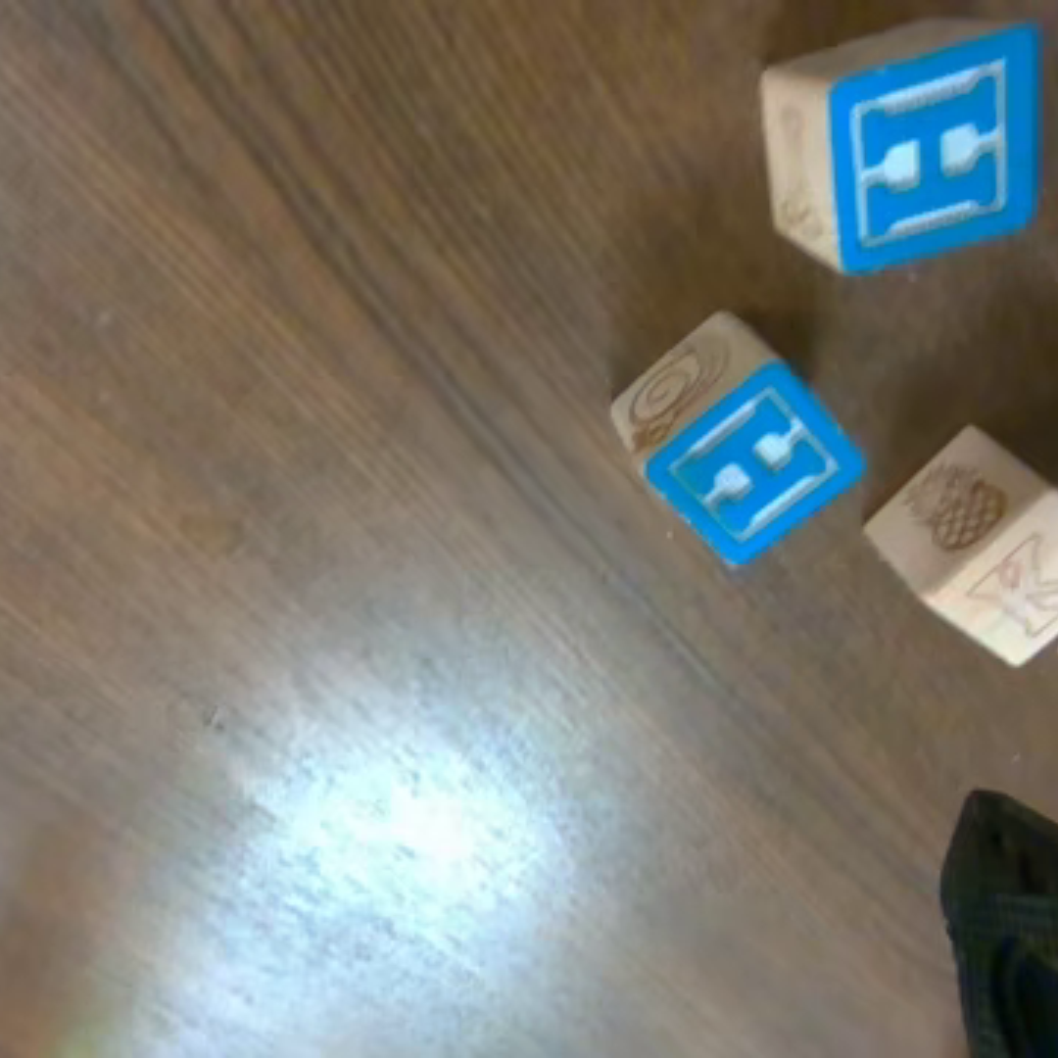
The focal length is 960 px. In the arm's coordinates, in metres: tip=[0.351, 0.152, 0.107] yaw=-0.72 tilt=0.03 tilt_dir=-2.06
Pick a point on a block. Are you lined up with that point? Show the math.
Block: at (900, 116)
Where the gripper would land: (409, 433)
Gap right in the picture ≈ 0.073 m
Gap up in the picture ≈ 0.064 m
Picture right, in the arm's axes = (cos(yaw), sin(yaw)) = (cos(-0.72), sin(-0.72)) = (0.752, -0.659)
Picture up, in the arm's axes = (-sin(yaw), cos(yaw)) = (0.659, 0.752)
Move = gap right × picture right + gap up × picture up = 0.073 × (0.752, -0.659) + 0.064 × (0.659, 0.752) = (0.097, 0.000) m
Goal = tip + move = (0.351, 0.152) + (0.097, 0.000) = (0.448, 0.152) m
Length of the move = √(0.097² + 0.000²) = 0.097 m
Lined up (within 0.02 m)? 0.097 ≥ 0.02, so no
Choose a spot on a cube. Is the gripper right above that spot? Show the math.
Cube: at (1006, 556)
Where the gripper would land: (409, 433)
Gap right in the picture ≈ 0.112 m
Gap up in the picture ≈ -0.011 m
Picture right, in the arm's axes = (cos(yaw), sin(yaw)) = (cos(-0.72), sin(-0.72)) = (0.752, -0.659)
Picture up, in the arm's axes = (-sin(yaw), cos(yaw)) = (0.659, 0.752)
Move = gap right × picture right + gap up × picture up = 0.112 × (0.752, -0.659) + (-0.011) × (0.659, 0.752) = (0.077, -0.082) m
Goal = tip + move = (0.351, 0.152) + (0.077, -0.082) = (0.428, 0.070) m
Length of the move = √(0.077² + (-0.082)²) = 0.112 m
Lined up (within 0.02 m)? 0.112 ≥ 0.02, so no
